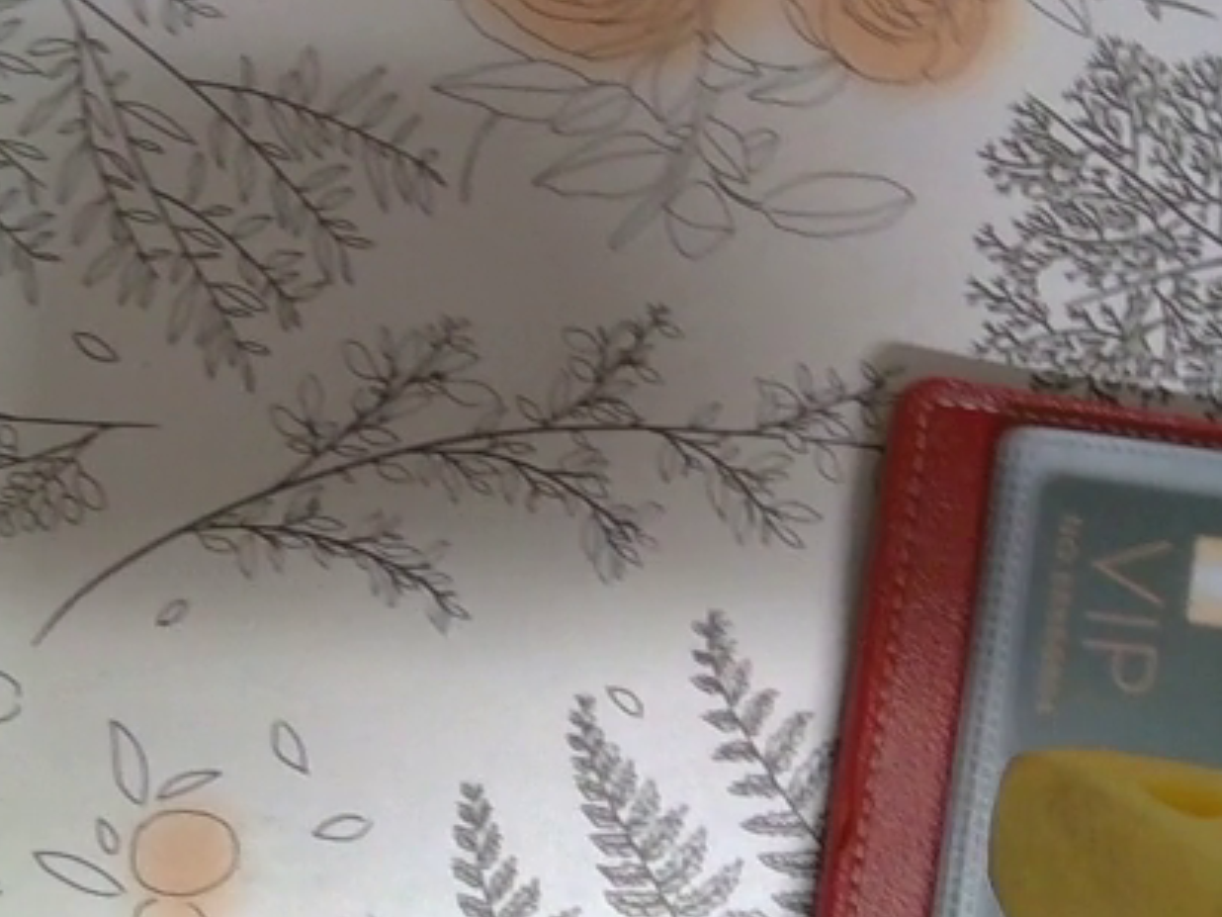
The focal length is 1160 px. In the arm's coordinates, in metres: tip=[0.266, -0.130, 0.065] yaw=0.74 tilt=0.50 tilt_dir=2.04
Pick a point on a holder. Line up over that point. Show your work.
Holder: pixel (900, 758)
Where the gripper would land: (445, 659)
Error right in the picture ≈ 0.057 m
Error up in the picture ≈ -0.014 m
Picture right, in the arm's axes = (cos(yaw), sin(yaw)) = (cos(0.74), sin(0.74)) = (0.738, 0.674)
Picture up, in the arm's axes = (-sin(yaw), cos(yaw)) = (-0.674, 0.738)
Move = error right × picture right + error up × picture up = 0.057 × (0.738, 0.674) + (-0.014) × (-0.674, 0.738) = (0.052, 0.028) m
New position = tip + move = (0.266, -0.130) + (0.052, 0.028) = (0.318, -0.102) m
Distance to move = √(0.052² + 0.028²) = 0.059 m
Lined up before the move (within 0.02 m)? 0.059 ≥ 0.02, so no
